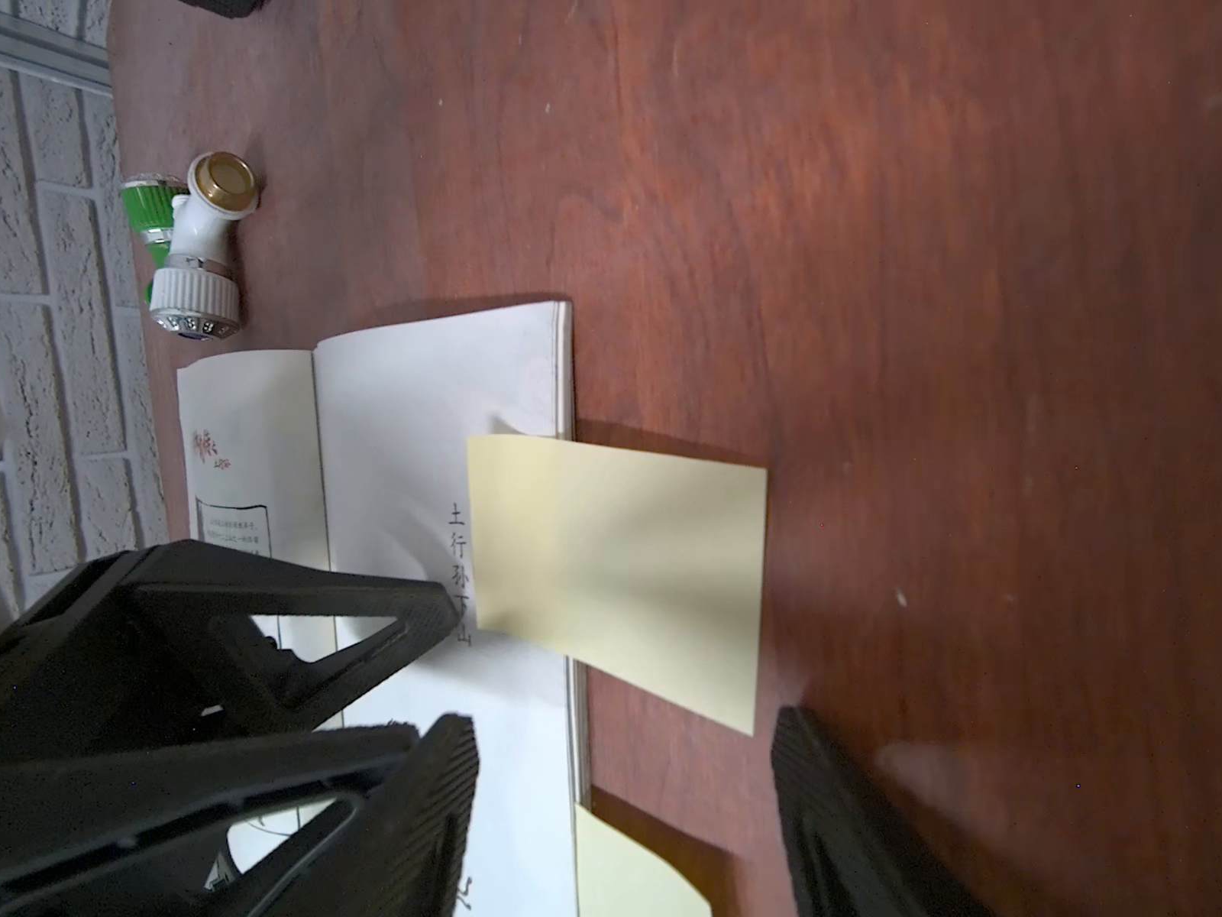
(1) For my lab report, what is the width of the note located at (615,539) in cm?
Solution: Maybe 5.1 centimetres.
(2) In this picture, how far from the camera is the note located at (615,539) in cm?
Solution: 12.0 centimetres, roughly.
